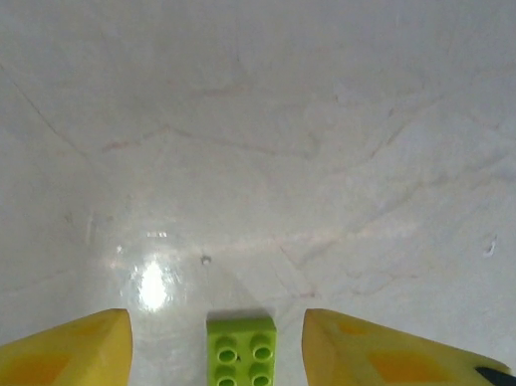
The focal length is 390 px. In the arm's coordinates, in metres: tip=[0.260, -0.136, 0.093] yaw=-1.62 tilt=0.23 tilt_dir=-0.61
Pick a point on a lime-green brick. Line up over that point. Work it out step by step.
Lime-green brick: pixel (243, 370)
Going straight down, the gripper lands at: (192, 220)
Offset right in the image: about 0.021 m
Offset up in the image: about -0.071 m
Image right, in the arm's axes = (cos(yaw), sin(yaw)) = (cos(-1.62), sin(-1.62)) = (-0.049, -0.999)
Image up, in the arm's axes = (-sin(yaw), cos(yaw)) = (0.999, -0.049)
Move = offset right * image right + offset up * image up = 0.021 * (-0.049, -0.999) + (-0.071) * (0.999, -0.049) = (-0.072, -0.018) m
Goal = tip + move = (0.260, -0.136) + (-0.072, -0.018) = (0.188, -0.154) m
Distance to move = sqrt((-0.072)^2 + (-0.018)^2) = 0.074 m
Already lined up (within 0.02 m)? 0.074 >= 0.02, so no
